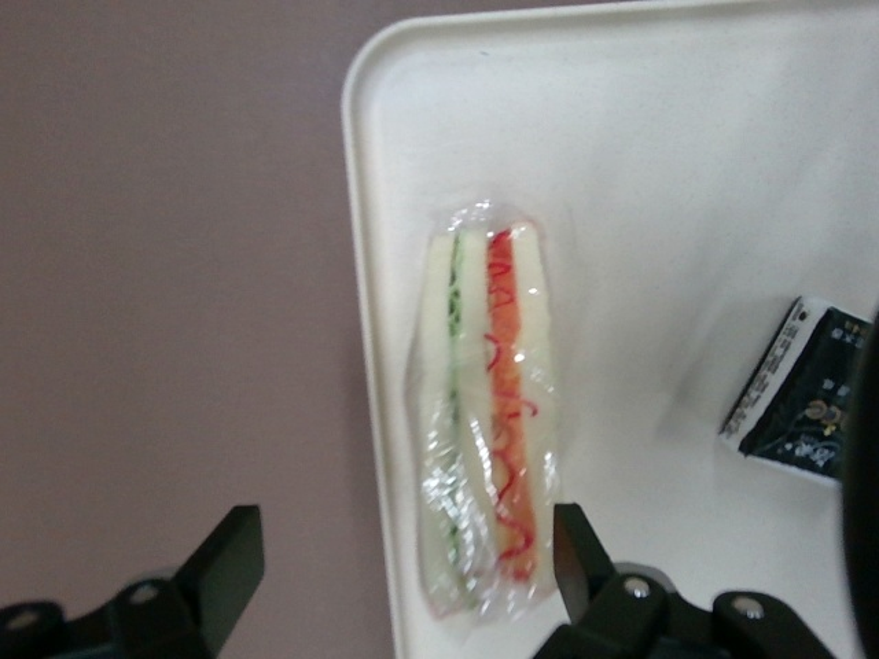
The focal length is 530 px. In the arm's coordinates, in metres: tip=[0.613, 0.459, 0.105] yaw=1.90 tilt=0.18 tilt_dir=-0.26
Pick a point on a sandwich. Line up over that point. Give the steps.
Sandwich: at (491, 419)
Where the gripper would land: (439, 411)
Error right in the image ≈ 0.021 m
Error up in the image ≈ -0.001 m
Image right, in the arm's axes = (cos(yaw), sin(yaw)) = (cos(1.90), sin(1.90)) = (-0.323, 0.946)
Image up, in the arm's axes = (-sin(yaw), cos(yaw)) = (-0.946, -0.323)
Move = error right * image right + error up * image up = 0.021 * (-0.323, 0.946) + (-0.001) * (-0.946, -0.323) = (-0.006, 0.020) m
Goal = tip + move = (0.613, 0.459) + (-0.006, 0.020) = (0.607, 0.479) m
Length of the move = sqrt((-0.006)^2 + 0.020^2) = 0.021 m
Lined up before the move (within 0.02 m)? 0.021 >= 0.02, so no
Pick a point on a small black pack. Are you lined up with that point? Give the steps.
Small black pack: at (804, 391)
Where the gripper would land: (439, 411)
Error right in the image ≈ 0.151 m
Error up in the image ≈ 0.008 m
Image right, in the arm's axes = (cos(yaw), sin(yaw)) = (cos(1.90), sin(1.90)) = (-0.323, 0.946)
Image up, in the arm's axes = (-sin(yaw), cos(yaw)) = (-0.946, -0.323)
Move = error right * image right + error up * image up = 0.151 * (-0.323, 0.946) + 0.008 * (-0.946, -0.323) = (-0.056, 0.140) m
Goal = tip + move = (0.613, 0.459) + (-0.056, 0.140) = (0.557, 0.599) m
Length of the move = sqrt((-0.056)^2 + 0.140^2) = 0.151 m
Lined up (within 0.02 m)? 0.151 >= 0.02, so no
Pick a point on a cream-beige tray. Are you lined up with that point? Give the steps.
Cream-beige tray: at (659, 165)
Where the gripper would land: (439, 411)
Error right in the image ≈ 0.091 m
Error up in the image ≈ 0.099 m
Image right, in the arm's axes = (cos(yaw), sin(yaw)) = (cos(1.90), sin(1.90)) = (-0.323, 0.946)
Image up, in the arm's axes = (-sin(yaw), cos(yaw)) = (-0.946, -0.323)
Move = error right * image right + error up * image up = 0.091 * (-0.323, 0.946) + 0.099 * (-0.946, -0.323) = (-0.123, 0.054) m
Goal = tip + move = (0.613, 0.459) + (-0.123, 0.054) = (0.490, 0.513) m
Length of the move = sqrt((-0.123)^2 + 0.054^2) = 0.134 m
Lined up (within 0.02 m)? 0.134 >= 0.02, so no
